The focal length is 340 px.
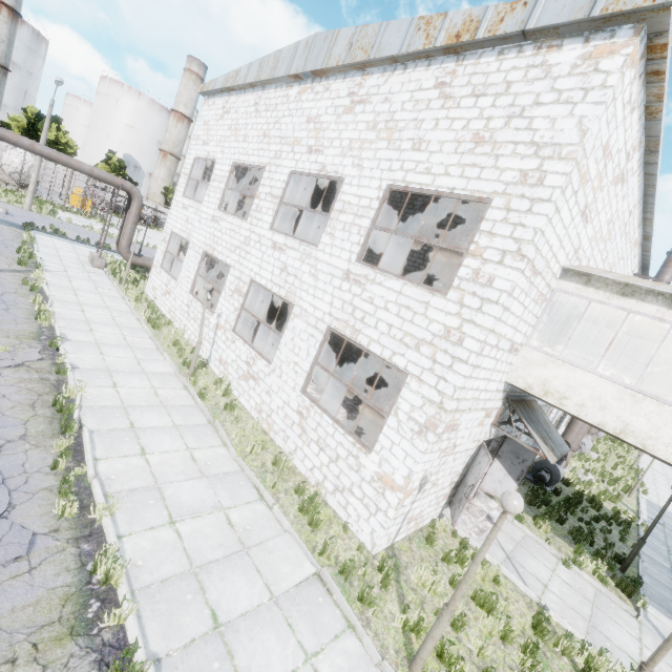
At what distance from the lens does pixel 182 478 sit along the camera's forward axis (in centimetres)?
729

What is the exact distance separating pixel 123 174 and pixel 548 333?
6423cm

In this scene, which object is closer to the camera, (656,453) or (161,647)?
(161,647)

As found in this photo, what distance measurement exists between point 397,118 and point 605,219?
593 centimetres

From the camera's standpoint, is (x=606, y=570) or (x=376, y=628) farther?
(x=606, y=570)

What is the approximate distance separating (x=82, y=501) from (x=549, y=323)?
1584cm

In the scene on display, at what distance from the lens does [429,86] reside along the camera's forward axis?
8.16 metres

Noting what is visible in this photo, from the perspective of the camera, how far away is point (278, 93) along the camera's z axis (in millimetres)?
12758

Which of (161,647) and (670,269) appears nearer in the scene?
(161,647)

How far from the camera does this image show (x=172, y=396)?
10195 mm

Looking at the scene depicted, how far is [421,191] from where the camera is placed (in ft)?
26.1

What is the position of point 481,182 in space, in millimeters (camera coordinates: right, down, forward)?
(3014, -3189, 6965)

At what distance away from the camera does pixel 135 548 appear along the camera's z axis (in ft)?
18.0

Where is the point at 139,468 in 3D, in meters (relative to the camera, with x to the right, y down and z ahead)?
(-4.14, 2.79, 7.06)

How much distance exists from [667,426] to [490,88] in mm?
7694

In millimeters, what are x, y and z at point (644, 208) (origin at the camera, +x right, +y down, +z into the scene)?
(9903, -4099, 10797)

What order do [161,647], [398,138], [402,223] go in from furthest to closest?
[402,223] > [398,138] > [161,647]

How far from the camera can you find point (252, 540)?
6527 millimetres

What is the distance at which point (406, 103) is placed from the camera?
337 inches

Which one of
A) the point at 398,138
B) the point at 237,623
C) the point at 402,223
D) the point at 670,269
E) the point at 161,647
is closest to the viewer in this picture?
the point at 161,647

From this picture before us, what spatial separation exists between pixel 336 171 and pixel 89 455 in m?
9.36

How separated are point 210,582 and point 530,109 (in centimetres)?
1026

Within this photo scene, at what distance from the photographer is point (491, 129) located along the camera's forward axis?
6.97 meters
